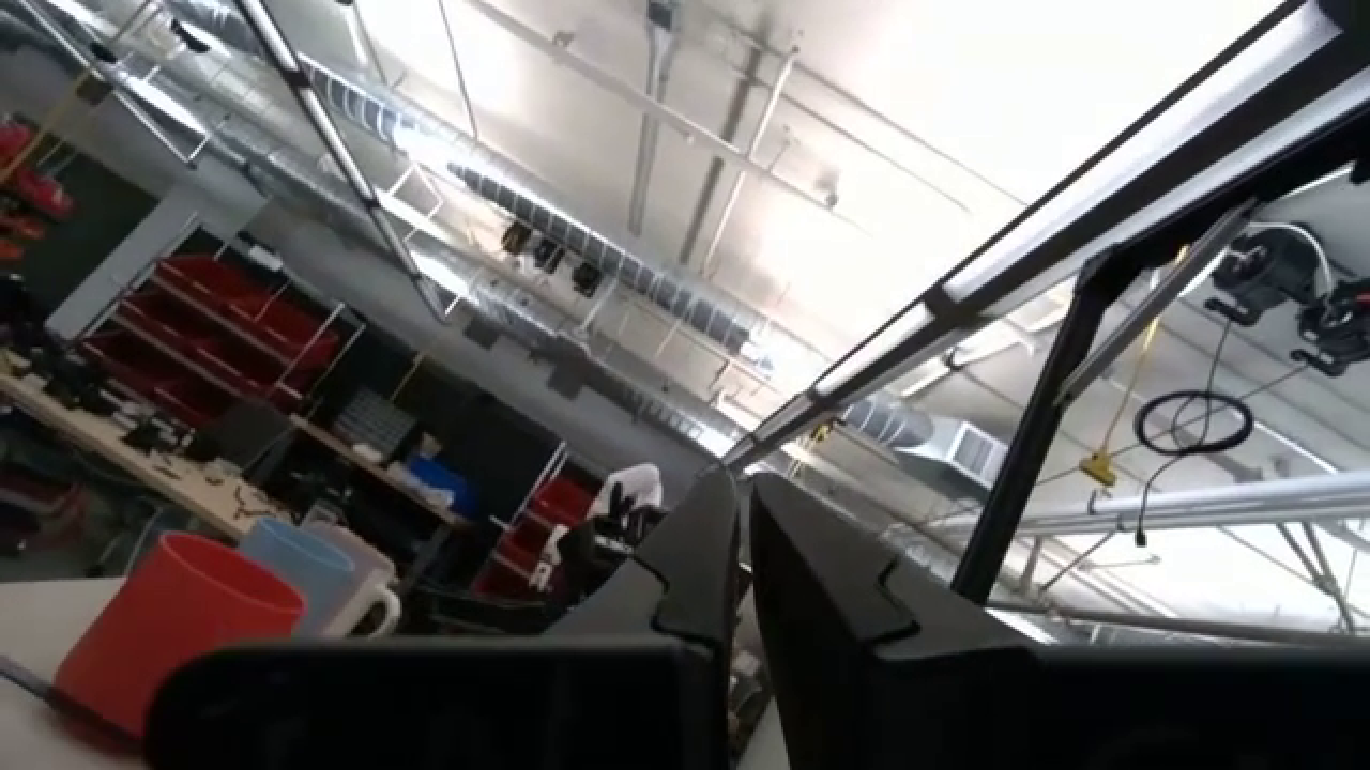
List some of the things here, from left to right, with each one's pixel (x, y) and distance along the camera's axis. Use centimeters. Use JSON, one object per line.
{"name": "red storage bin", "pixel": [43, 193], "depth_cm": 340.9}
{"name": "red storage bin", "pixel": [125, 358], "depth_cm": 417.3}
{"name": "red storage bin", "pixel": [159, 315], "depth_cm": 432.7}
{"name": "red storage bin", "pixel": [191, 401], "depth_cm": 418.6}
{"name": "red storage bin", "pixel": [193, 595], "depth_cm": 35.6}
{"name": "red storage bin", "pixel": [212, 283], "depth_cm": 446.5}
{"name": "red storage bin", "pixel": [245, 368], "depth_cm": 434.7}
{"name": "black computer monitor", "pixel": [251, 435], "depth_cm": 355.7}
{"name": "red storage bin", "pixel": [281, 326], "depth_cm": 449.6}
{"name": "blue mug", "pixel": [322, 572], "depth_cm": 49.7}
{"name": "silver ventilation duct", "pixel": [388, 116], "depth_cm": 393.4}
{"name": "blue plastic container", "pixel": [429, 471], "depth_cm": 441.9}
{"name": "red storage bin", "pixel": [525, 535], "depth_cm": 444.3}

